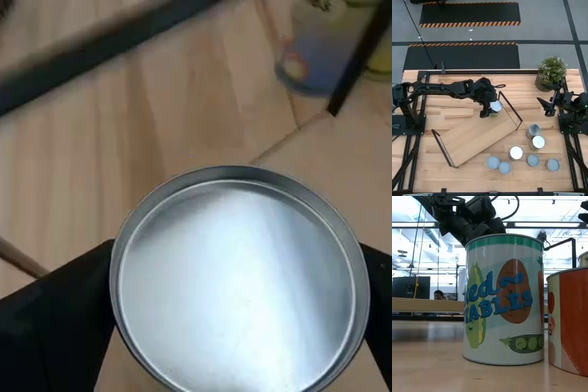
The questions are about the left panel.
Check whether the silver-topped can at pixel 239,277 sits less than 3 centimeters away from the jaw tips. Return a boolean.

true

